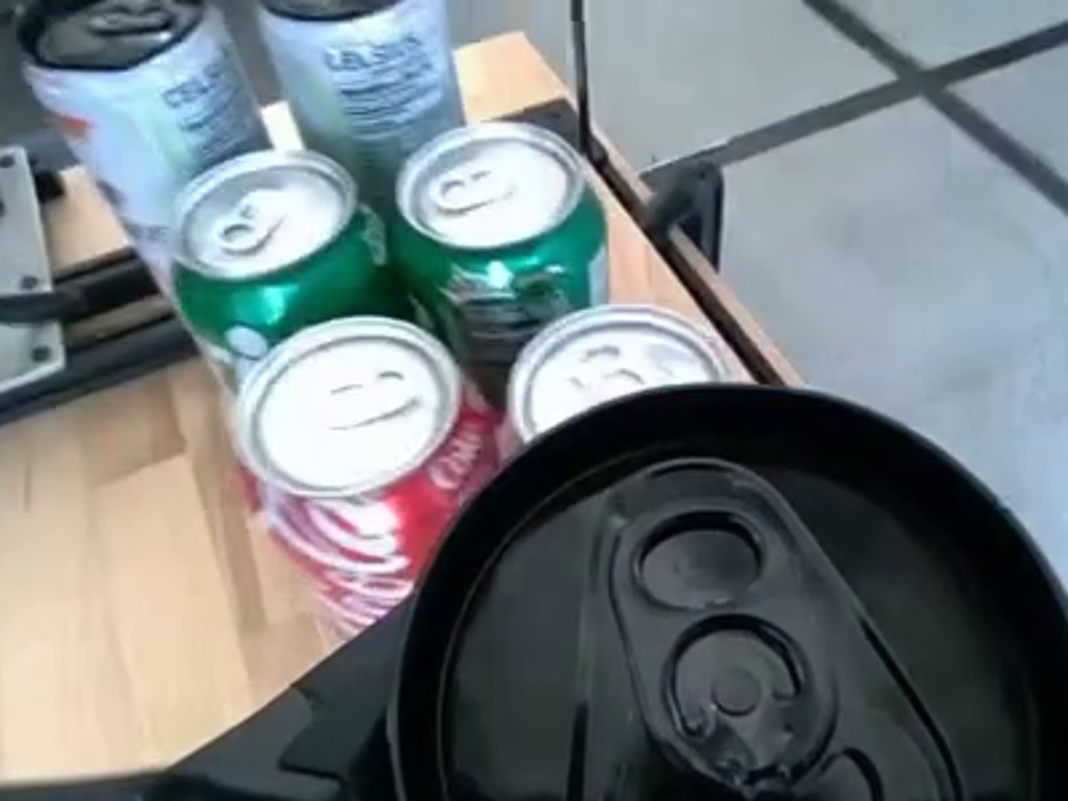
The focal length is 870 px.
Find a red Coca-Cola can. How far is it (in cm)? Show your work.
Pixel: (361, 415)
Endpoints: (271, 528), (461, 376)
Span in pixels = √((461 − 271)² + (528 − 376)²) = 243 px
Real span ≈ 5.9 cm
Distance from the camera = focal length × real span / span in pixels = 870 × 5.9 / 243 = 21.1 cm
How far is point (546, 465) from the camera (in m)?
0.084
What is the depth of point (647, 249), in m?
0.419
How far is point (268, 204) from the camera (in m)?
0.252
